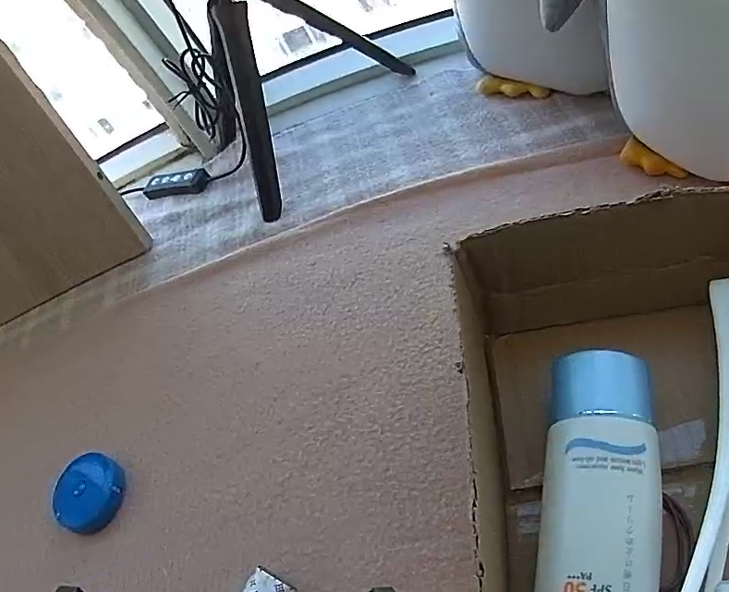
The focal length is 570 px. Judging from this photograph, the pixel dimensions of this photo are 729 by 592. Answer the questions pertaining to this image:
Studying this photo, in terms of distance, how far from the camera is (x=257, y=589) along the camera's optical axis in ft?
0.71

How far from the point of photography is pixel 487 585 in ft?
0.50

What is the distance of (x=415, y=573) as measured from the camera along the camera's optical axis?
0.21 m

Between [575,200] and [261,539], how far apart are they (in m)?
0.25

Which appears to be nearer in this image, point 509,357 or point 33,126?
point 509,357

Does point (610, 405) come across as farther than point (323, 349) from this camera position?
No

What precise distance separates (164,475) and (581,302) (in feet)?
0.77

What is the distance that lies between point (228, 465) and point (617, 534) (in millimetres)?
192

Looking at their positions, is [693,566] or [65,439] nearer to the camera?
[693,566]

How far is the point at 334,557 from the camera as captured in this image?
0.744ft

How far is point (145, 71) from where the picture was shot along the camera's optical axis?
16.76 inches

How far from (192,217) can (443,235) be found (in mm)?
211

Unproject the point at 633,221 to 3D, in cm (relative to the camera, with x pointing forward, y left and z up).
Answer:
(22.3, -11.5, 3.8)

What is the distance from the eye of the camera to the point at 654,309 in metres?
0.25

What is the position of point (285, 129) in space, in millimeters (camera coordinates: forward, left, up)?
(481, 60, 146)

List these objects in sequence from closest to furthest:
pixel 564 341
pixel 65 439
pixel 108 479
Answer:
pixel 564 341, pixel 108 479, pixel 65 439

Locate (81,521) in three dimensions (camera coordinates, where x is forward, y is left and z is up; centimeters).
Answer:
(26.8, 15.5, -12.1)

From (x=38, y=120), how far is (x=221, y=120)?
15.3cm

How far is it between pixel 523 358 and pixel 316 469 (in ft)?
0.36

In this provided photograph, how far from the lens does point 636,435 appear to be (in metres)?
0.19

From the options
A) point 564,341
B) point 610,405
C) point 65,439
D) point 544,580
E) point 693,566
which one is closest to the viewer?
point 693,566

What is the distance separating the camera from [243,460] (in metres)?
0.28

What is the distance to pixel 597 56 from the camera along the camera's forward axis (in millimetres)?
341
